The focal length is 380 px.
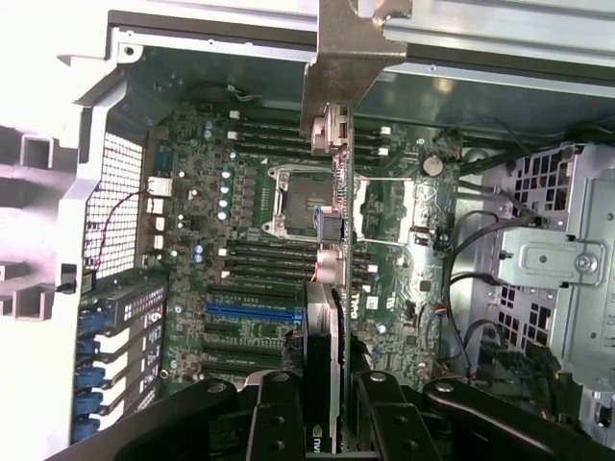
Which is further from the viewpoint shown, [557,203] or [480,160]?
[480,160]

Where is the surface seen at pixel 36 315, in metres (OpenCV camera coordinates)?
(-0.266, 0.079, 0.367)

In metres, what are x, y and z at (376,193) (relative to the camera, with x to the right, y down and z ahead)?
(0.070, -0.042, 0.381)

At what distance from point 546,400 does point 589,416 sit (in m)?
0.029

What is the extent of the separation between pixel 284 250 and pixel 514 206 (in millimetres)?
241

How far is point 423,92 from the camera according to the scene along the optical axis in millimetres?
278

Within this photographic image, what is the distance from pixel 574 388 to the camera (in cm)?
29.8

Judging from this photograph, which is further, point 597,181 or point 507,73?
point 597,181

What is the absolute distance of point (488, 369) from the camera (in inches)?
12.95

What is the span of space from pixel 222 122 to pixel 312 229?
0.140 m

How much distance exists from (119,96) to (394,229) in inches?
10.48

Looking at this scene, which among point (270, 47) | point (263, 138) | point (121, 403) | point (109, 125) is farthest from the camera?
point (263, 138)

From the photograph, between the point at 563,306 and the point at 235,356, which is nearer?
the point at 563,306

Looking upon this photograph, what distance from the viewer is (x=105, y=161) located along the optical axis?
0.912 feet

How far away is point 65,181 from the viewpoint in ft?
1.292

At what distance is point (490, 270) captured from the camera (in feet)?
1.317

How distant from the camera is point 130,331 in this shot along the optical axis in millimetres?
309

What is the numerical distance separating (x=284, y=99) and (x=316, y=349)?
0.281 metres

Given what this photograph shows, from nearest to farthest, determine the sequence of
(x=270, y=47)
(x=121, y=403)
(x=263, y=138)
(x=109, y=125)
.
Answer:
(x=270, y=47) → (x=109, y=125) → (x=121, y=403) → (x=263, y=138)

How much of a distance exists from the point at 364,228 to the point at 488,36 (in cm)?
24.0

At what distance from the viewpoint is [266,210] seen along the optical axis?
0.382 meters

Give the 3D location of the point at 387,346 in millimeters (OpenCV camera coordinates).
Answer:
(84, 115, 390)

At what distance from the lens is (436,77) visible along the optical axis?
0.235 m
